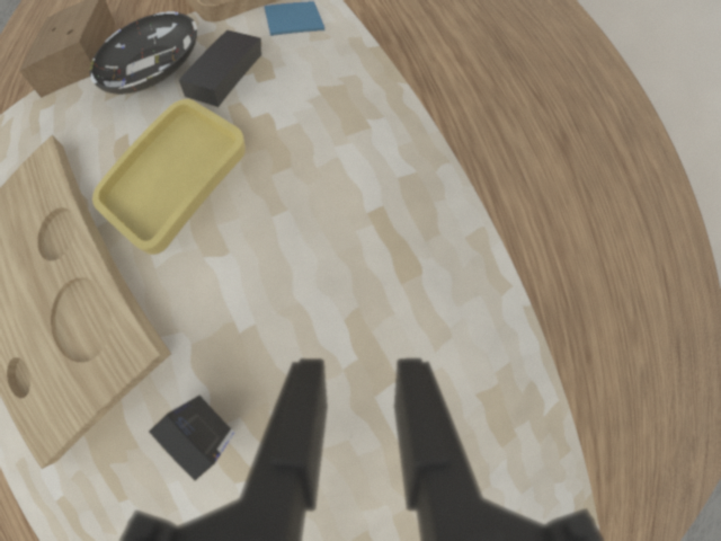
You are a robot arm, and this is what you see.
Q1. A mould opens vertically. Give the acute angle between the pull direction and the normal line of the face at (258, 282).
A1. About 0 degrees.

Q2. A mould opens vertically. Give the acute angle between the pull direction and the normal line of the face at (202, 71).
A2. About 0 degrees.

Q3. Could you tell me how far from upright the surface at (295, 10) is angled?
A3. About 90 degrees.

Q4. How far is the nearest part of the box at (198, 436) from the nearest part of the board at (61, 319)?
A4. About 0.03 m.

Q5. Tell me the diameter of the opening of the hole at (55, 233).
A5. About 0.03 m.

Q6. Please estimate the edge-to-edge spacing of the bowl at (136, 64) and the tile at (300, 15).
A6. About 0.06 m.

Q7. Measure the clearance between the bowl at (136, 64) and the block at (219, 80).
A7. About 0.01 m.

